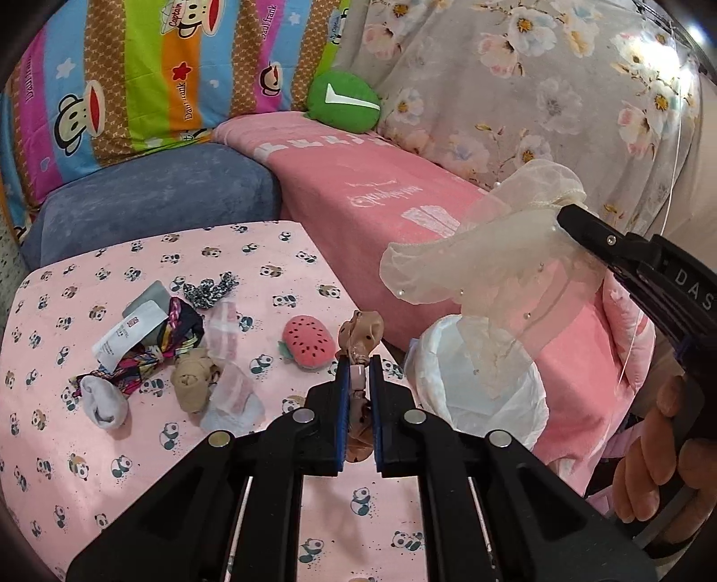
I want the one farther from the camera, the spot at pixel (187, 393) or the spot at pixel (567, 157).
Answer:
spot at pixel (567, 157)
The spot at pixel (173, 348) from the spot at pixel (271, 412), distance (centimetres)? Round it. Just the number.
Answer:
14
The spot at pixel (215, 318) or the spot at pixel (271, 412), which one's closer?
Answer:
spot at pixel (271, 412)
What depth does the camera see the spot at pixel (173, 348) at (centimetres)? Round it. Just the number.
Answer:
26
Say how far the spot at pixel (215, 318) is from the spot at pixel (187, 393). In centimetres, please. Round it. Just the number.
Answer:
14
